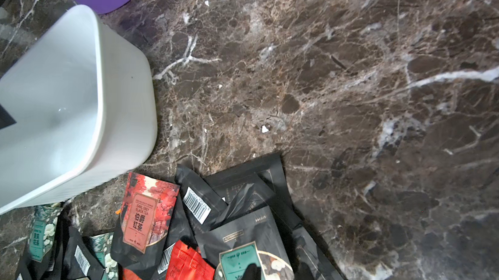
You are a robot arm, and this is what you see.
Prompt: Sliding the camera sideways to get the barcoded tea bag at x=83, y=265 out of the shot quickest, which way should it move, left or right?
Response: right

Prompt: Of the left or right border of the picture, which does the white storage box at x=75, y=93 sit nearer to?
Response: left

